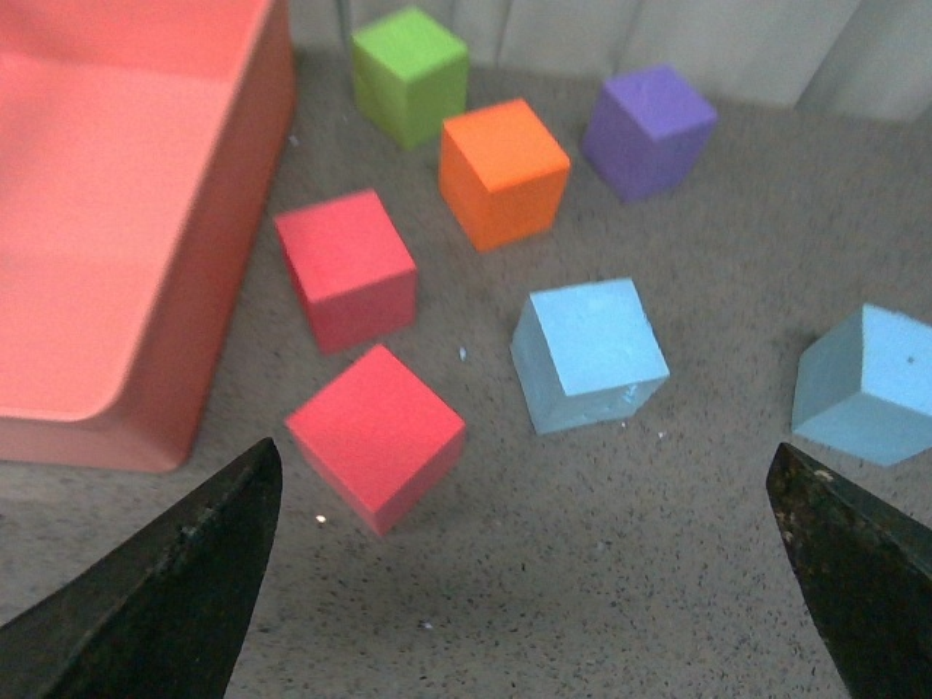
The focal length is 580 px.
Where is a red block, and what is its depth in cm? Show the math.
Location: (351, 265)
Endpoints: (327, 202), (377, 336)
Size in the image = √((377 − 327)² + (336 − 202)²) = 143 px
Physical size ≈ 8.0 cm
Distance = focal length × physical size / size in the image = 580 × 8.0 / 143 = 32.4 cm
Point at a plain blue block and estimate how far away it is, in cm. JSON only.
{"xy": [590, 364], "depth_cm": 29.1}
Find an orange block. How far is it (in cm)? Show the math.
Location: (503, 163)
Endpoints: (481, 109), (526, 237)
Size in the image = √((526 − 481)² + (237 − 109)²) = 136 px
Physical size ≈ 8.7 cm
Distance = focal length × physical size / size in the image = 580 × 8.7 / 136 = 37.1 cm
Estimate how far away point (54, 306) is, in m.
0.340
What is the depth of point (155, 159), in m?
0.403
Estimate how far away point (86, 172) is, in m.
0.391
